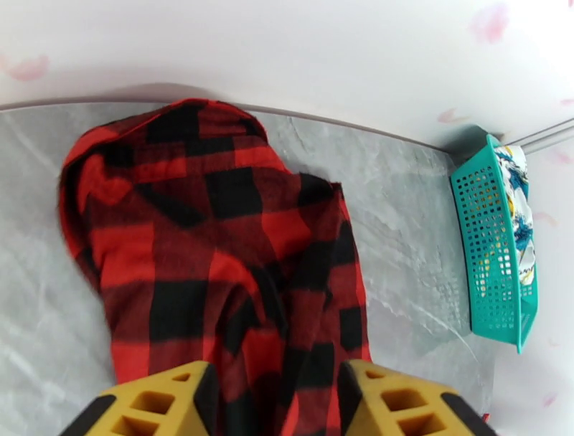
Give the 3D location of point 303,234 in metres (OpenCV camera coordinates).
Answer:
(0.019, 0.008, 0.235)

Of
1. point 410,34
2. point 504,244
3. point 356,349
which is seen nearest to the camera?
point 410,34

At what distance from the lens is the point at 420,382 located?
0.220ft

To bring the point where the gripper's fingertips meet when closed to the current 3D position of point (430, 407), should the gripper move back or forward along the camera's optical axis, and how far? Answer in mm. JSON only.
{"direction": "back", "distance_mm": 35}

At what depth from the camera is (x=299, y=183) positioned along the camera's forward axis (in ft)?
0.76

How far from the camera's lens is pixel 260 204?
217mm

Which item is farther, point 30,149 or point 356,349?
point 356,349

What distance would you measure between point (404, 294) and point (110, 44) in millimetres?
356

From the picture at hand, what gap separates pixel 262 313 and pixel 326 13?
201 mm

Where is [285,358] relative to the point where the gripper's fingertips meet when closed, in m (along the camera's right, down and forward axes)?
(0.002, 0.032, 0.079)

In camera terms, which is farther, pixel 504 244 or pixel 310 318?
pixel 504 244

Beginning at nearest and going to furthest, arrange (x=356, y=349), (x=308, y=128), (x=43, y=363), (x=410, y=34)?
(x=43, y=363) < (x=410, y=34) < (x=356, y=349) < (x=308, y=128)

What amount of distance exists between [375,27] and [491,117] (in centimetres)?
31.9

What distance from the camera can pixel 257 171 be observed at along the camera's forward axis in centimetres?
21.6

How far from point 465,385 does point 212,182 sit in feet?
1.65

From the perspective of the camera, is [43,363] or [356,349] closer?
[43,363]

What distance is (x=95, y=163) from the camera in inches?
5.21

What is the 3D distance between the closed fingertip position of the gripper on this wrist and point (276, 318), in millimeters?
90

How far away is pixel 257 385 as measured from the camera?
17.3 centimetres

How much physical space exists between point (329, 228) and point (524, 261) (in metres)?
0.49

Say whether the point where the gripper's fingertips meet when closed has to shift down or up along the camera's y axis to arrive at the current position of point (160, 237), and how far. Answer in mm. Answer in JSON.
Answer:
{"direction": "up", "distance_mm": 41}

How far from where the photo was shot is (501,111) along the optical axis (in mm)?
331

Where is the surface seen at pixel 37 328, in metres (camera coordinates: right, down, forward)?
(-0.146, 0.062, 0.126)

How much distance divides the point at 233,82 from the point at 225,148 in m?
0.06

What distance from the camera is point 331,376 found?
0.661ft

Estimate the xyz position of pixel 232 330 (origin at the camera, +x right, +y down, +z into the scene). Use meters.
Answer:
(-0.028, 0.065, 0.175)

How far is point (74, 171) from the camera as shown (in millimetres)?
131
